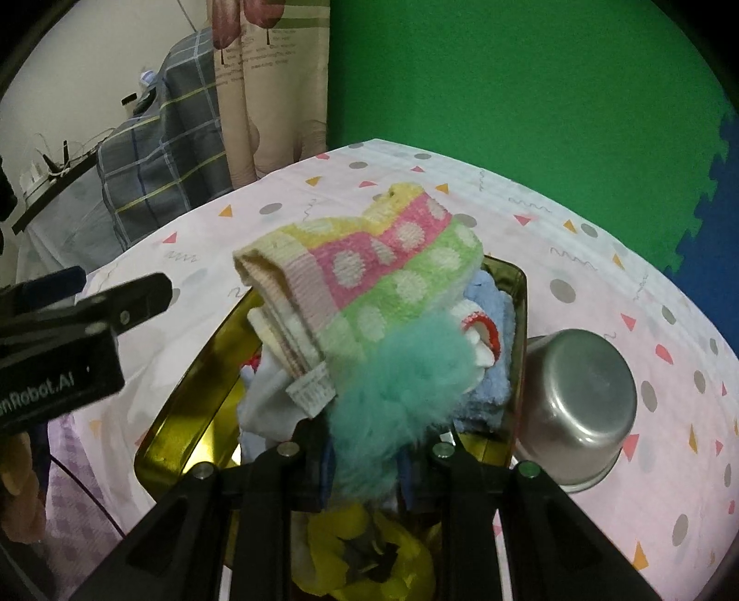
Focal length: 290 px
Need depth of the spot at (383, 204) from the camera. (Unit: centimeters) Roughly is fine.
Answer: 14 cm
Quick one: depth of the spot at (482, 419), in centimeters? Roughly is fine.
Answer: 15 cm
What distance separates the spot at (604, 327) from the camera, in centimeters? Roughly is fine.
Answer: 21 cm
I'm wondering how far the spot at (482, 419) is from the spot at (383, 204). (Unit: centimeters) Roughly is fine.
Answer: 13 cm
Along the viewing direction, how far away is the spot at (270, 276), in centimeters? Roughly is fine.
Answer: 8 cm
